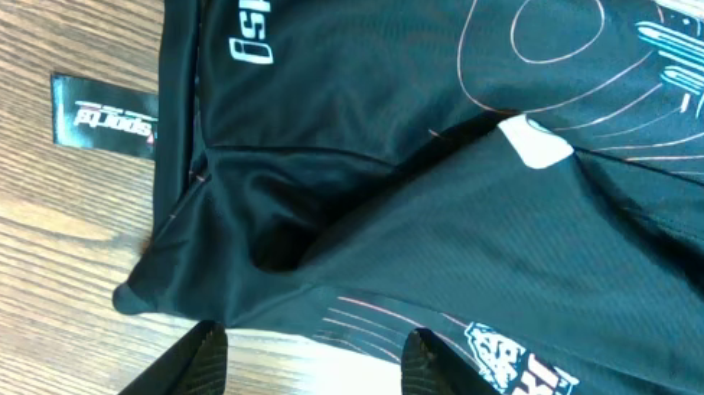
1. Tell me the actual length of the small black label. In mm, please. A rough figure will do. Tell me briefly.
Estimated 44 millimeters.
